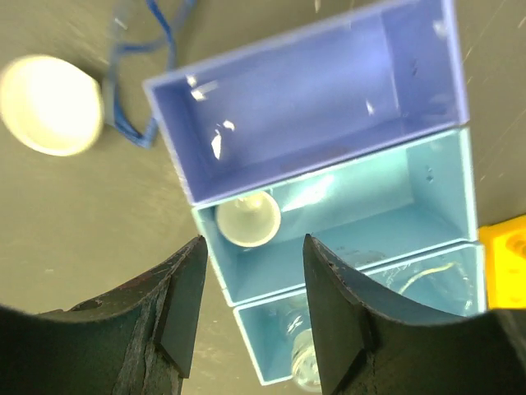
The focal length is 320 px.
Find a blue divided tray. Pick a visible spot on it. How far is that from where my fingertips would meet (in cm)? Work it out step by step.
Where the fingertips would meet: at (254, 244), depth ≈ 14.9 cm
Blue divided tray: at (355, 84), depth ≈ 24.6 cm
Ahead = object depth - fingertip depth = 24.6 - 14.9 = 9.7 cm
Right of the fingertips ≈ 7.5 cm
Down from the fingertips ≈ -10.9 cm
Total distance = sqrt(ahead^2 + right^2 + down^2) = sqrt(9.7^2 + 7.5^2 + (-10.9)^2) = 16.4 cm
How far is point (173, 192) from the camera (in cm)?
26.6
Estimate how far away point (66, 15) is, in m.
0.225
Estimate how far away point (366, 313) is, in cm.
6.7
